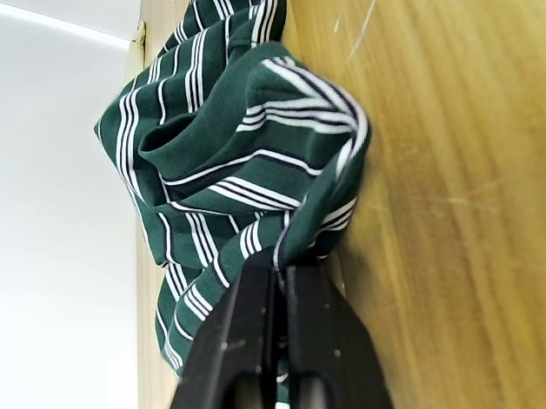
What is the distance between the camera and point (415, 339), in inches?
It's 3.1 inches away.
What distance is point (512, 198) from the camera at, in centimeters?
About 6.2 centimeters.
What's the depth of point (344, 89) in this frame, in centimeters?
Maybe 9.9 centimeters.
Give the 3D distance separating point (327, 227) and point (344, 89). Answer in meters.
Roughly 0.052 meters in a straight line.
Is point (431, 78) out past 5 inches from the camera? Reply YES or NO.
NO
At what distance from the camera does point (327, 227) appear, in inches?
Point (327, 227) sits about 3.6 inches away.
